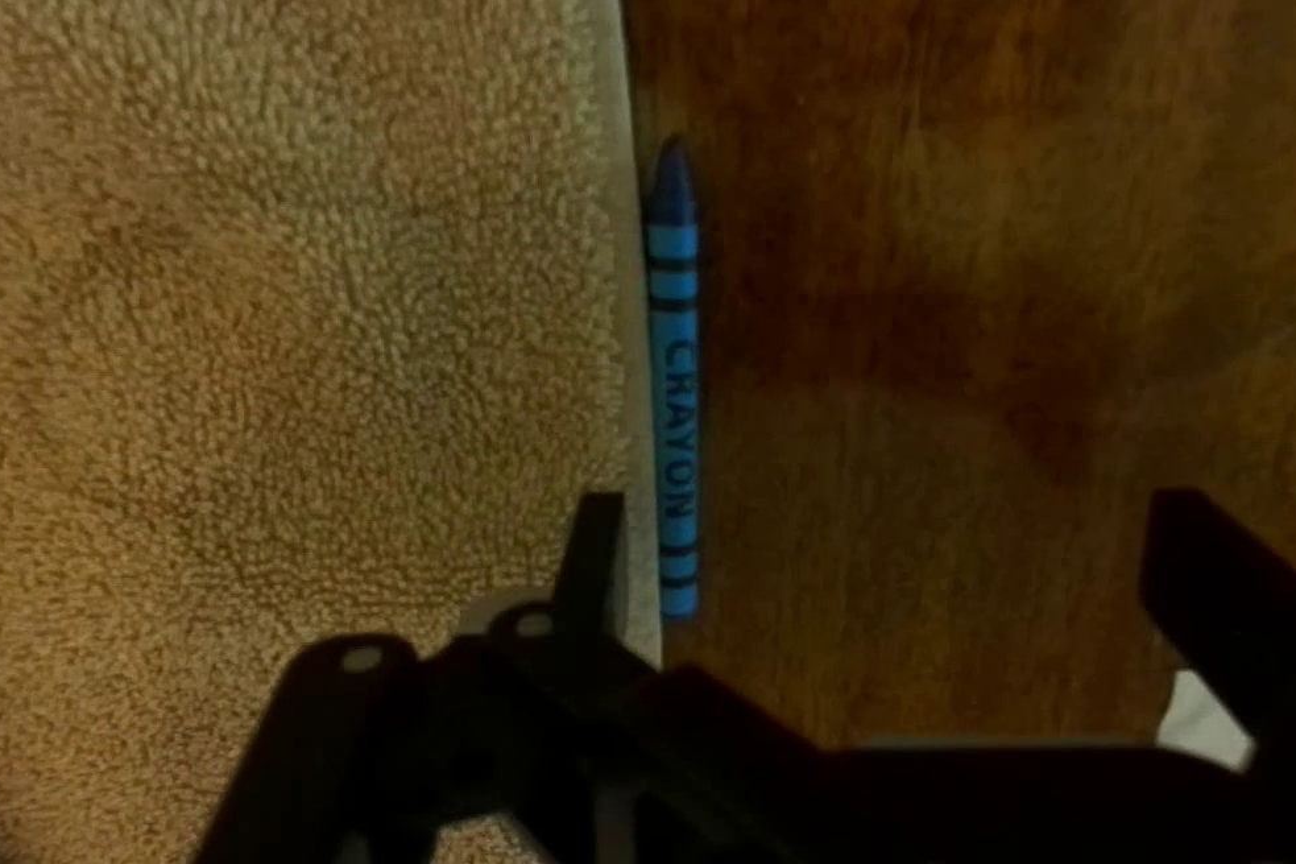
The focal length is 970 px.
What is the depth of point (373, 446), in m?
0.172
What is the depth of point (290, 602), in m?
0.182
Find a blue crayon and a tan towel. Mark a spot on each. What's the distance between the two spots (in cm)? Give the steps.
Blue crayon: pixel (670, 209), depth ≈ 15.5 cm
Tan towel: pixel (248, 222), depth ≈ 15.7 cm
Difference in the image plane ≈ 6.9 cm
Depth difference = 15.7 - 15.5 = 0.2 cm
Total distance = √(difference in the image plane² + depth difference²) = √(6.9² + 0.2²) = 6.9 cm
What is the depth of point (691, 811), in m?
0.083
